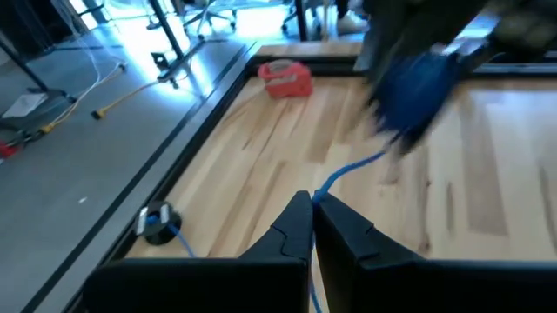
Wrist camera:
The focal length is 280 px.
<question>Determine the physical width of the black two-flanged spool at (157, 217).</question>
<answer>0.075 m</answer>
<question>Along the viewing direction, how far away is the black two-flanged spool at (157, 217)?</question>
<answer>0.460 m</answer>
